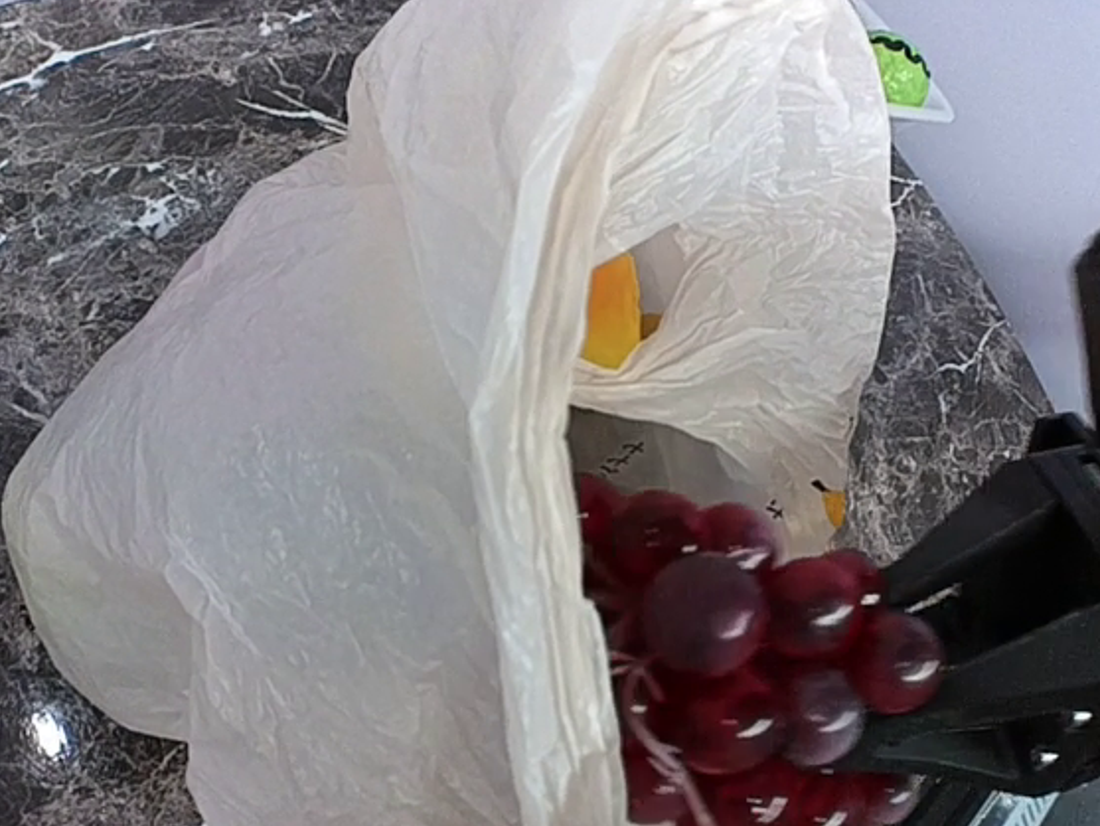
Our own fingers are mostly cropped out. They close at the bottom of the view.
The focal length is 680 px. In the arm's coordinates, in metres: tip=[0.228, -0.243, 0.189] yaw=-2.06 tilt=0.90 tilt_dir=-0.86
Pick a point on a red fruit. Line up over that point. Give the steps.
Red fruit: at (899, 659)
Where the gripper would land: (390, 768)
Offset right in the image ≈ 0.061 m
Offset up in the image ≈ 0.024 m
Image right, in the arm's axes = (cos(yaw), sin(yaw)) = (cos(-2.06), sin(-2.06)) = (-0.470, -0.883)
Image up, in the arm's axes = (-sin(yaw), cos(yaw)) = (0.883, -0.470)
Move = offset right × image right + offset up × image up = 0.061 × (-0.470, -0.883) + 0.024 × (0.883, -0.470) = (-0.007, -0.065) m
Target = tip + move = (0.228, -0.243) + (-0.007, -0.065) = (0.221, -0.308) m
Length of the move = √((-0.007)² + (-0.065)²) = 0.065 m
Lined up to begin with (within 0.02 m)? 0.065 ≥ 0.02, so no
